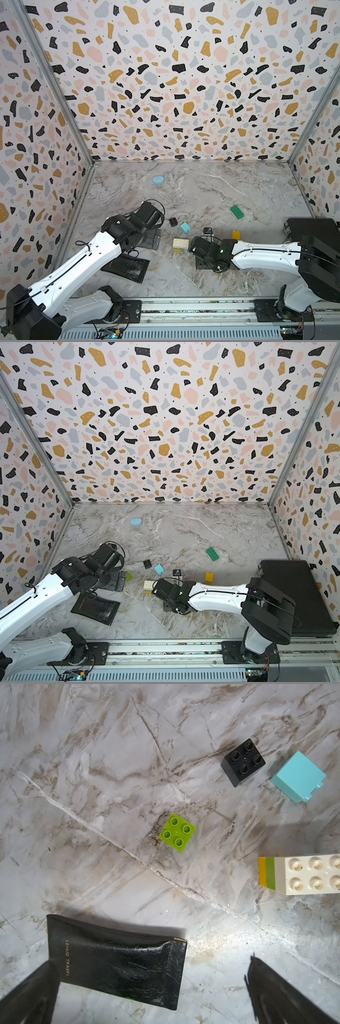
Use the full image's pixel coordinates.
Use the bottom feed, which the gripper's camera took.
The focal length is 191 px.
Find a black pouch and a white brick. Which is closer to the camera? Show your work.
Black pouch: at (116, 966), depth ≈ 23.2 cm
White brick: at (322, 873), depth ≈ 16.5 cm
Compare the depths: 16.5 < 23.2
Answer: white brick
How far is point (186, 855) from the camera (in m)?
0.236
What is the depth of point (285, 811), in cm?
22.0
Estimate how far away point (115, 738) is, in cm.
24.3
